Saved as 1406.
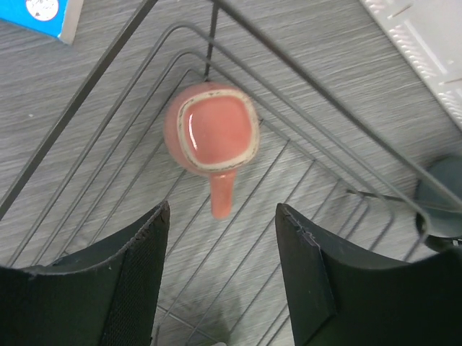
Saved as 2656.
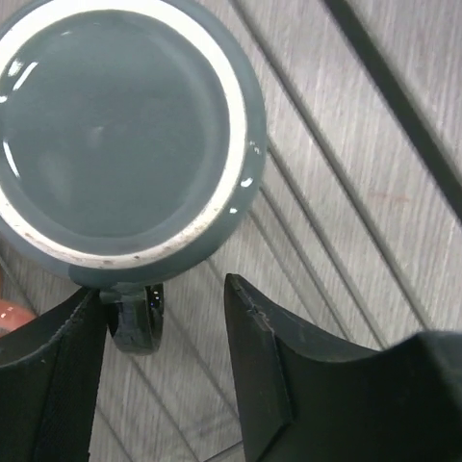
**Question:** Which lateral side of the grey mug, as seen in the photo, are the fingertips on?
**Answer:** right

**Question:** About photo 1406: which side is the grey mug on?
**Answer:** right

